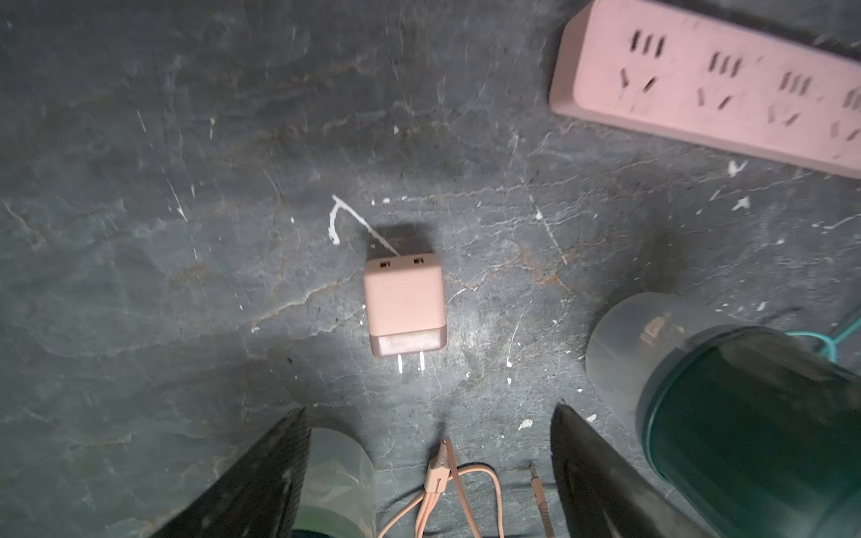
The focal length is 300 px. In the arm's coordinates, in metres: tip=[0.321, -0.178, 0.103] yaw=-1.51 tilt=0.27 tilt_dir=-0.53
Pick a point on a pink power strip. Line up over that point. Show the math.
Pink power strip: at (659, 70)
Where the gripper would land: (411, 332)
Error right in the image ≈ 0.120 m
Error up in the image ≈ 0.117 m
Image right, in the arm's axes = (cos(yaw), sin(yaw)) = (cos(-1.51), sin(-1.51)) = (0.061, -0.998)
Image up, in the arm's axes = (-sin(yaw), cos(yaw)) = (0.998, 0.061)
Move = error right * image right + error up * image up = 0.120 * (0.061, -0.998) + 0.117 * (0.998, 0.061) = (0.124, -0.113) m
Goal = tip + move = (0.321, -0.178) + (0.124, -0.113) = (0.445, -0.291) m
Distance to move = sqrt(0.124^2 + (-0.113)^2) = 0.168 m
Lined up before moving (within 0.02 m)? 0.168 >= 0.02, so no
